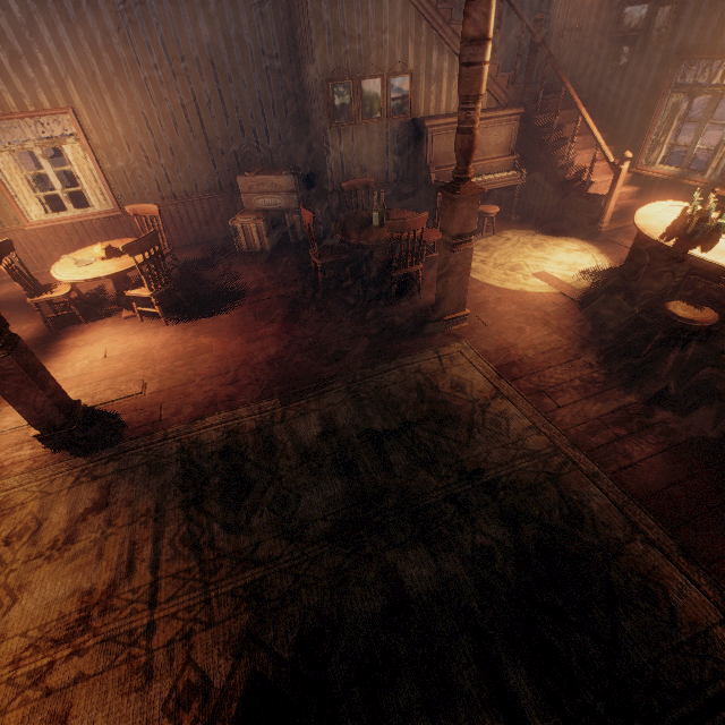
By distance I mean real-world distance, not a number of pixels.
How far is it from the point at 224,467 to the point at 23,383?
1920 mm

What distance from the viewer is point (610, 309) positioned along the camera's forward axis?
15.6 ft

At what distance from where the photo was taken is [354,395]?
12.5 feet

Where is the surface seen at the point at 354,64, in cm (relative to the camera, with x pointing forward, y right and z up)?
(579, -14, 476)

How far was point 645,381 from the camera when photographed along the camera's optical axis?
3.74m

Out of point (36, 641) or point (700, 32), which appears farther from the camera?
point (700, 32)

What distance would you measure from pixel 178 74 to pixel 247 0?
161 centimetres

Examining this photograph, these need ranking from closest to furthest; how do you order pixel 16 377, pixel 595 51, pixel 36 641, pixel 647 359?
pixel 36 641, pixel 16 377, pixel 647 359, pixel 595 51

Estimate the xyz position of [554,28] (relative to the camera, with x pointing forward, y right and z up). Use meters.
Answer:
(7.41, 3.93, 6.82)

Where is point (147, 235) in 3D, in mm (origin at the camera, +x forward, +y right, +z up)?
(4598, -2723, 1616)

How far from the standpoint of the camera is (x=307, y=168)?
24.9 feet

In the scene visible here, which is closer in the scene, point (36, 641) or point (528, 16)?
point (36, 641)

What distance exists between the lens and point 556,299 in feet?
16.5

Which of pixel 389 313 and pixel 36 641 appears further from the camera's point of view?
pixel 389 313

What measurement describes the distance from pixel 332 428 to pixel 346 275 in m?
3.27

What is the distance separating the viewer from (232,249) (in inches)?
284

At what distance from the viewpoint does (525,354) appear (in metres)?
4.19

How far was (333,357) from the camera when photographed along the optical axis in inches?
173

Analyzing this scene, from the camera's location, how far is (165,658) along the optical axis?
7.22 ft

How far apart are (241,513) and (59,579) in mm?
1294

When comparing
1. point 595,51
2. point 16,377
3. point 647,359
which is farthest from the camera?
point 595,51

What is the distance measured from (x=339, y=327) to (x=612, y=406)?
10.4 ft

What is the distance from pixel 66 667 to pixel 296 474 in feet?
5.83
